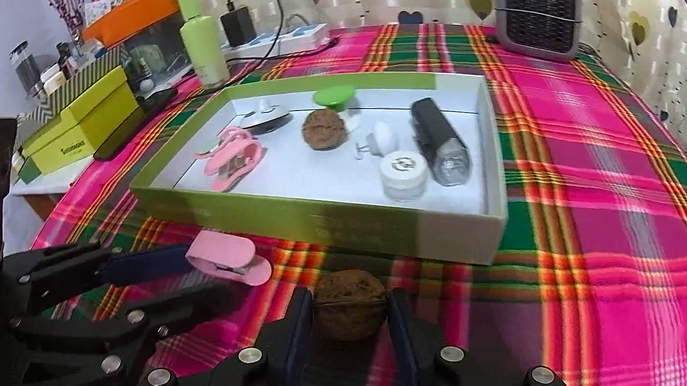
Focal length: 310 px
(1) How broad is the bigger walnut near x=322, y=129? Roughly is fine.
Solution: 3 centimetres
(2) In this picture, how far from the camera is the bigger walnut near x=322, y=129? Roughly is fine.
Solution: 20 centimetres
(3) How far into the scene is the green box near x=405, y=230, counting from the camera? Roughly is fine.
Solution: 13 centimetres
